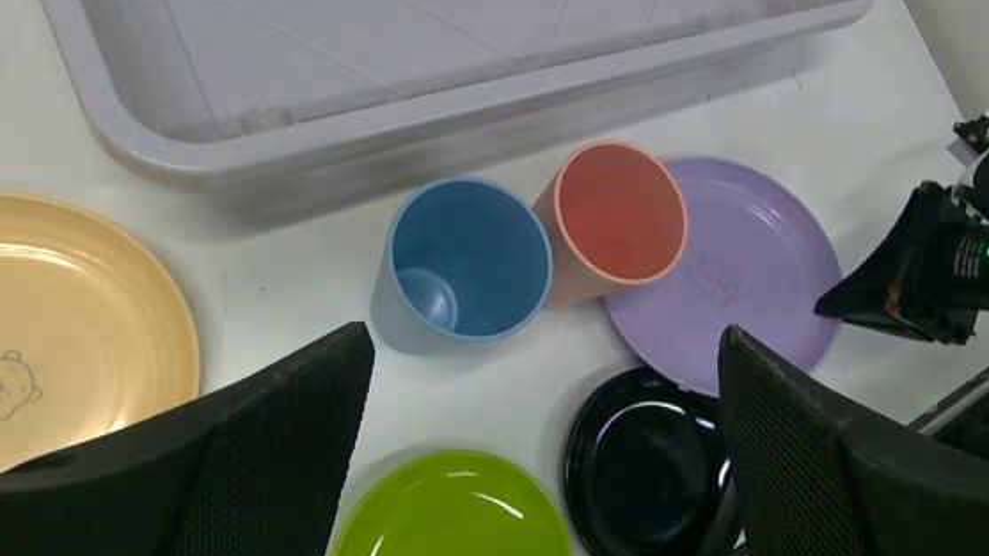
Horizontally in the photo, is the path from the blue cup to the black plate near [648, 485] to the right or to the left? right
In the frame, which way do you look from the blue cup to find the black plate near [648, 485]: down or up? down
